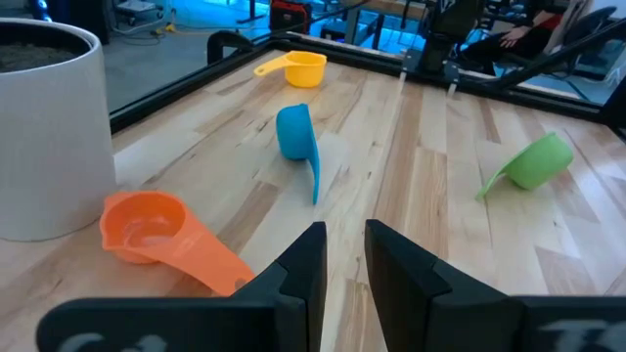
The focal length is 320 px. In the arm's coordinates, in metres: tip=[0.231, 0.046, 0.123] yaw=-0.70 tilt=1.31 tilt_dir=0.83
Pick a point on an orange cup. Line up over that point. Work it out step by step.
Orange cup: at (153, 230)
Going straight down, the gripper lands: below the image
Gap right in the image ≈ -0.129 m
Gap up in the image ≈ 0.113 m
Image right, in the arm's axes = (cos(yaw), sin(yaw)) = (cos(-0.70), sin(-0.70)) = (0.765, -0.644)
Image up, in the arm's axes = (-sin(yaw), cos(yaw)) = (0.644, 0.765)
Move = gap right × image right + gap up × image up = -0.129 × (0.765, -0.644) + 0.113 × (0.644, 0.765) = (-0.026, 0.170) m
Goal = tip + move = (0.231, 0.046) + (-0.026, 0.170) = (0.205, 0.216) m
Distance to move = √((-0.026)² + 0.170²) = 0.172 m
Lined up before the move (within 0.02 m)? 0.172 ≥ 0.02, so no
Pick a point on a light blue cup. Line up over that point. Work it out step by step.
Light blue cup: at (294, 126)
Going straight down, the gripper lands: below the image
Gap right in the image ≈ -0.022 m
Gap up in the image ≈ 0.246 m
Image right, in the arm's axes = (cos(yaw), sin(yaw)) = (cos(-0.70), sin(-0.70)) = (0.765, -0.644)
Image up, in the arm's axes = (-sin(yaw), cos(yaw)) = (0.644, 0.765)
Move = gap right × image right + gap up × image up = -0.022 × (0.765, -0.644) + 0.246 × (0.644, 0.765) = (0.142, 0.202) m
Goal = tip + move = (0.231, 0.046) + (0.142, 0.202) = (0.373, 0.248) m
Distance to move = √(0.142² + 0.202²) = 0.247 m
Lined up before the move (within 0.02 m)? 0.247 ≥ 0.02, so no
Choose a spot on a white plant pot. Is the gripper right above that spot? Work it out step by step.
White plant pot: at (57, 169)
Going straight down, the gripper lands: below the image
Gap right in the image ≈ -0.191 m
Gap up in the image ≈ 0.115 m
Image right, in the arm's axes = (cos(yaw), sin(yaw)) = (cos(-0.70), sin(-0.70)) = (0.765, -0.644)
Image up, in the arm's axes = (-sin(yaw), cos(yaw)) = (0.644, 0.765)
Move = gap right × image right + gap up × image up = -0.191 × (0.765, -0.644) + 0.115 × (0.644, 0.765) = (-0.072, 0.211) m
Goal = tip + move = (0.231, 0.046) + (-0.072, 0.211) = (0.159, 0.257) m
Distance to move = √((-0.072)² + 0.211²) = 0.223 m
Lined up (within 0.02 m)? 0.223 ≥ 0.02, so no
